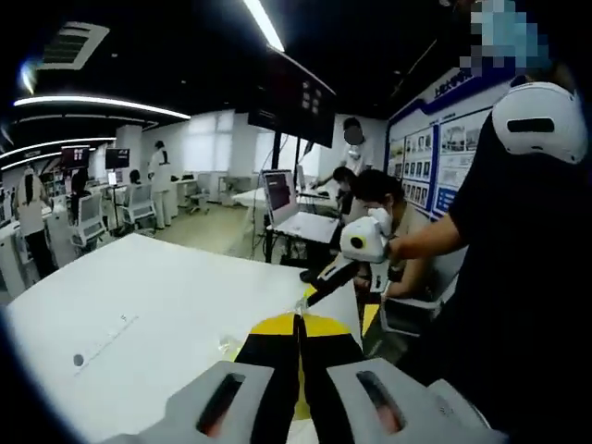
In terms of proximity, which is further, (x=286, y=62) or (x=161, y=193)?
(x=161, y=193)

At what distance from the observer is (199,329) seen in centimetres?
37.1

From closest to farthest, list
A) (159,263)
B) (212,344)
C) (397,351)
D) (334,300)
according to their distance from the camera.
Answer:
(212,344) < (334,300) < (159,263) < (397,351)

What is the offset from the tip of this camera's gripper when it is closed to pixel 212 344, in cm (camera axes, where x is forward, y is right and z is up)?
(21.5, -19.0, -21.9)

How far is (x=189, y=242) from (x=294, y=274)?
2518 mm

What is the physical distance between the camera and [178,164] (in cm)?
458.4

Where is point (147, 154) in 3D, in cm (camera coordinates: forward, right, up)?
(451.6, -479.9, 215.2)

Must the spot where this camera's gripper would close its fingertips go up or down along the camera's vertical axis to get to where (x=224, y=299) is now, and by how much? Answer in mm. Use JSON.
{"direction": "down", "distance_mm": 169}

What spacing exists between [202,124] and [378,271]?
5.674 metres

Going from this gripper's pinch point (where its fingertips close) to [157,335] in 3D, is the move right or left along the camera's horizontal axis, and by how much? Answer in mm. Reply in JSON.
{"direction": "left", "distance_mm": 332}

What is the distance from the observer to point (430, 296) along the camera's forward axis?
81.1 centimetres

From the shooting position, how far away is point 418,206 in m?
2.357

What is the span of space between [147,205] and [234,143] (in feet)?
9.291

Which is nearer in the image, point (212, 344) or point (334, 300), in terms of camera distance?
point (212, 344)

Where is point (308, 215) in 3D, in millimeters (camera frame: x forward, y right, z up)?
(1045, 46, 34)

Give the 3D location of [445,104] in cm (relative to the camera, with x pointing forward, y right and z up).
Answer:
(149.2, 169.7, 136.7)

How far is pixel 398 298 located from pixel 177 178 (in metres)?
4.701

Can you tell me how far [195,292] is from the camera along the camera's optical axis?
0.504 meters

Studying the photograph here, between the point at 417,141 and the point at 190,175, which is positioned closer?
the point at 417,141

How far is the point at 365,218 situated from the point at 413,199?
9.106 feet

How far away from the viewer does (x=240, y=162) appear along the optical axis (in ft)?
14.876

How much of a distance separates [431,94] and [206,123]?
16.772 ft

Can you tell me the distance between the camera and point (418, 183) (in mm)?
2380

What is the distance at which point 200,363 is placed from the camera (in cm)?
28.2

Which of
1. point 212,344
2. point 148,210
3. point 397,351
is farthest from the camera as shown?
point 148,210

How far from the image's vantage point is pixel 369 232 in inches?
11.09

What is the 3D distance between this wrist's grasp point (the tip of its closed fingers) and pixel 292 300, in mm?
449
